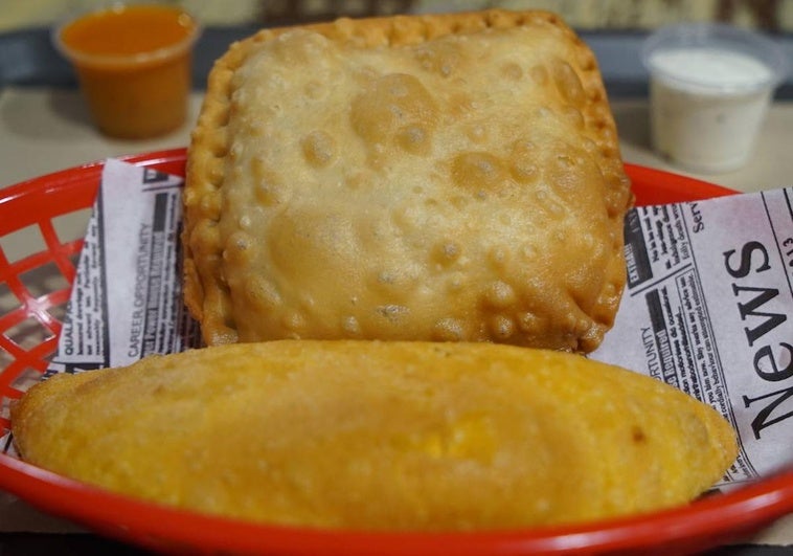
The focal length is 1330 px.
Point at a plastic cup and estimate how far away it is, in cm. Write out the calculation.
Pixel: (132, 66)
Endpoints: (98, 10), (172, 130)
Apparent span = sqrt((172 - 98)^2 + (130 - 10)^2) = 141 px
Real span: about 5.4 cm
Distance from the camera = focal length * real span / apparent span = 1330 * 5.4 / 141 = 50.9 cm
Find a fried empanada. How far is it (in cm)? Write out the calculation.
Pixel: (378, 435)
Endpoints: (12, 419), (733, 445)
Apparent span = sqrt((733 - 12)^2 + (445 - 419)^2) = 721 px
Real span: about 15.5 cm
Distance from the camera = focal length * real span / apparent span = 1330 * 15.5 / 721 = 28.6 cm
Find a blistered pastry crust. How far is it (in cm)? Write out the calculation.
Pixel: (406, 186)
Endpoints: (186, 193), (626, 177)
Apparent span = sqrt((626 - 186)^2 + (193 - 177)^2) = 440 px
Real span: about 11.0 cm
Distance from the camera = focal length * real span / apparent span = 1330 * 11.0 / 440 = 33.2 cm
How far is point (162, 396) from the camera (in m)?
0.294
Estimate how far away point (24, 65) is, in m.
0.554
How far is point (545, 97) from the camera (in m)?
0.354
